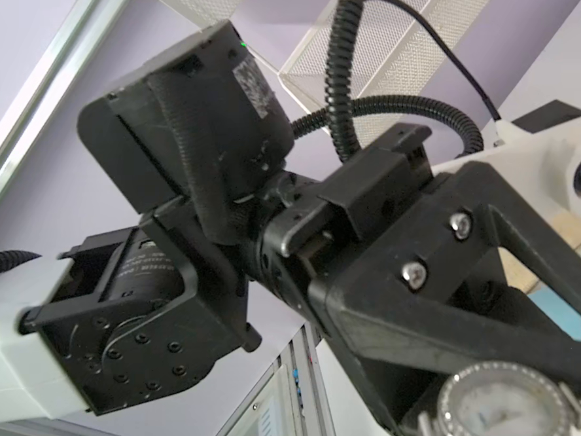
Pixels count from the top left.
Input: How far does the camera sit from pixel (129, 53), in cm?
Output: 51.2 centimeters.
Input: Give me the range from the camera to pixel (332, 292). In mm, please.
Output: 113 millimeters.
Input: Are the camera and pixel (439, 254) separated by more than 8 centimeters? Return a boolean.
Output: True
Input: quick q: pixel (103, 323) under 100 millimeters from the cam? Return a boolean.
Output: False
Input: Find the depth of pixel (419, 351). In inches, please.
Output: 4.0 inches.
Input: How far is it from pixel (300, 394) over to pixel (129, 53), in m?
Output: 0.416 meters.
